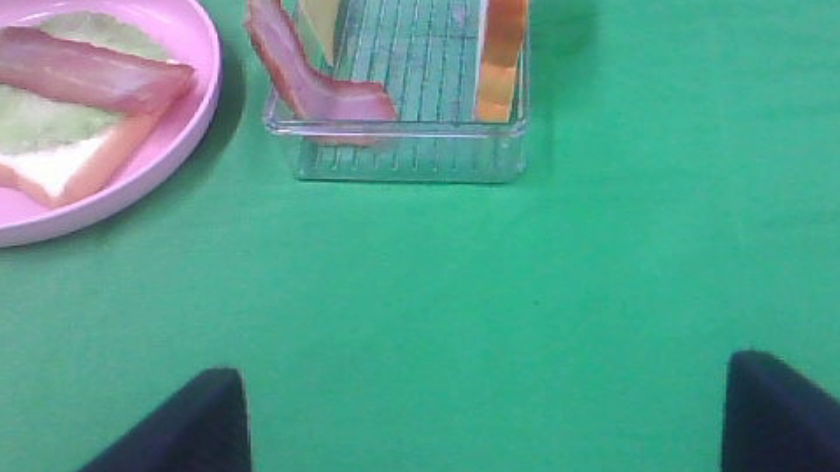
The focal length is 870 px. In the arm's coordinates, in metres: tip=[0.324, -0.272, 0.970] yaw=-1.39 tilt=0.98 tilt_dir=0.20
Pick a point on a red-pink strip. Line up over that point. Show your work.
Red-pink strip: pixel (302, 67)
Where the gripper would land: below the image
Gap right in the image ≈ -0.092 m
Gap up in the image ≈ 0.288 m
Image right, in the arm's axes = (cos(yaw), sin(yaw)) = (cos(-1.39), sin(-1.39)) = (0.180, -0.984)
Image up, in the arm's axes = (-sin(yaw), cos(yaw)) = (0.984, 0.180)
Move = gap right · image right + gap up · image up = -0.092 · (0.180, -0.984) + 0.288 · (0.984, 0.180) = (0.267, 0.142) m
Goal = tip + move = (0.324, -0.272) + (0.267, 0.142) = (0.591, -0.130) m
Distance to move = √(0.267² + 0.142²) = 0.302 m
Lined up before the move (within 0.02 m)? 0.302 ≥ 0.02, so no
